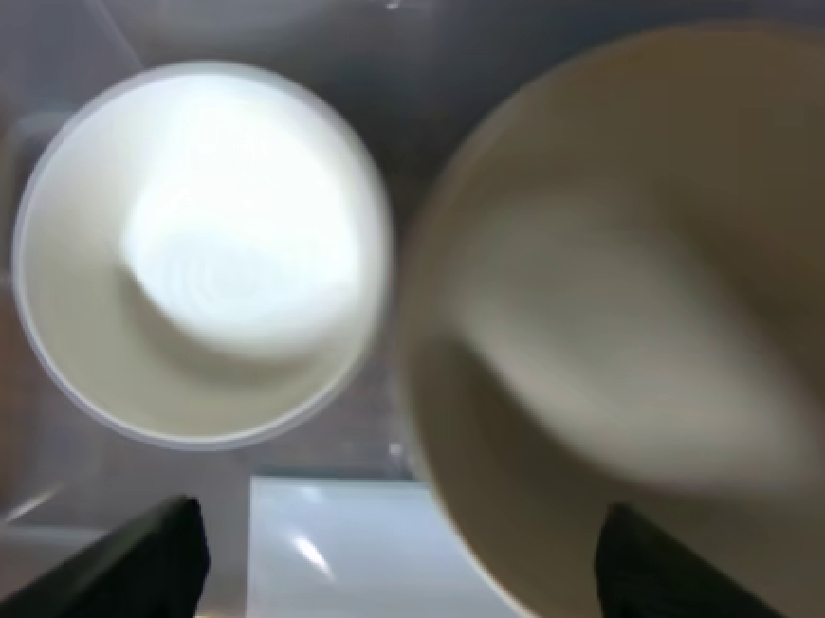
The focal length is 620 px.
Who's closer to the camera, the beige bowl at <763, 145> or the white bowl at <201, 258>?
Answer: The beige bowl
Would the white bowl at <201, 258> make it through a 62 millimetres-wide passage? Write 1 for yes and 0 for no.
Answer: 0
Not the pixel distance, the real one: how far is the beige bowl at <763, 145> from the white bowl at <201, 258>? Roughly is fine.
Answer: 18 centimetres
